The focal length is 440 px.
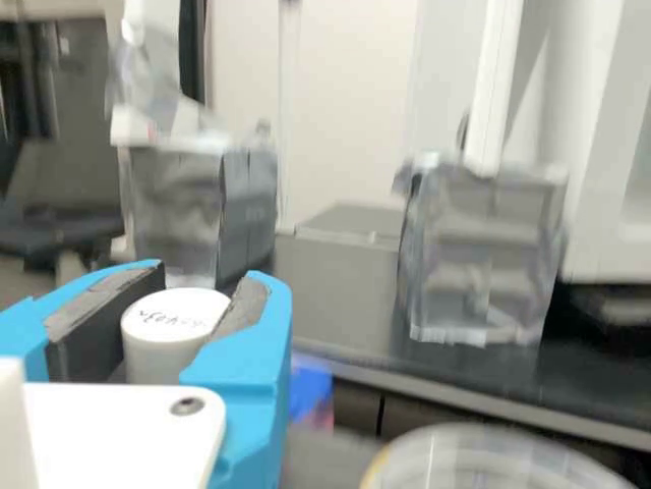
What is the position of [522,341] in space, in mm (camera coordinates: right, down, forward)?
(128, 65, 298)

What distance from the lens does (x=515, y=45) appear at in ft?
0.870

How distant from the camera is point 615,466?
0.765 feet

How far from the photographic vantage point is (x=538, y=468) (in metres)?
0.158

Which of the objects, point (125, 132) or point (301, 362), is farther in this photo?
point (125, 132)

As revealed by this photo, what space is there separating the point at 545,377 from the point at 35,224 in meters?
0.455

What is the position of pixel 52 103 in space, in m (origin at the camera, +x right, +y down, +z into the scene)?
(-0.271, -0.138, 0.439)

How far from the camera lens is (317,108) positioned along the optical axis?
3.637ft

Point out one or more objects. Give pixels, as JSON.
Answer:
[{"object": "white cap", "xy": [166, 346]}]

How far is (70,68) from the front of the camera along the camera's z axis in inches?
17.23

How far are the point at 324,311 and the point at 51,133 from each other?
338 millimetres

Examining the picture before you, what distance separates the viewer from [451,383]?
250 millimetres

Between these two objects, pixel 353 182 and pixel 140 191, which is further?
pixel 353 182

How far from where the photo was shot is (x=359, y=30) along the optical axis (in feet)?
3.414

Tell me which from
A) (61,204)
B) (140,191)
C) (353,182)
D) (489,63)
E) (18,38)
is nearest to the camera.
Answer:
(489,63)

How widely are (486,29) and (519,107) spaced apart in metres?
0.105

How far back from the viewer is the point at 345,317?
322 millimetres

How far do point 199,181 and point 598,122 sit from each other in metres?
0.279
